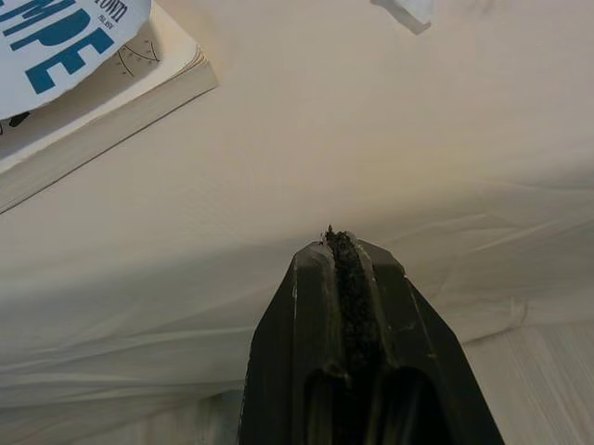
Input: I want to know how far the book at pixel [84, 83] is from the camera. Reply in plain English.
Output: The estimated depth of the book at pixel [84, 83] from the camera is 6.4 inches.
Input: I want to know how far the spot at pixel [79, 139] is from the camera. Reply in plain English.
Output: The estimated depth of the spot at pixel [79, 139] from the camera is 6.3 inches.
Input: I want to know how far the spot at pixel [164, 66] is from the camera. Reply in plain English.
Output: The estimated depth of the spot at pixel [164, 66] from the camera is 6.6 inches.
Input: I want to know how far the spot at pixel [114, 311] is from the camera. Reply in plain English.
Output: The estimated depth of the spot at pixel [114, 311] from the camera is 6.6 inches.
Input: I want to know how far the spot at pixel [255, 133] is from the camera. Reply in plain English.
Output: The estimated depth of the spot at pixel [255, 133] from the camera is 6.2 inches.
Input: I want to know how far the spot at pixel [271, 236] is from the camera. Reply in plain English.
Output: The estimated depth of the spot at pixel [271, 236] from the camera is 5.9 inches.
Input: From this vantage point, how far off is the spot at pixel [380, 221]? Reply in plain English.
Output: The distance between the lens and the spot at pixel [380, 221] is 5.9 inches.
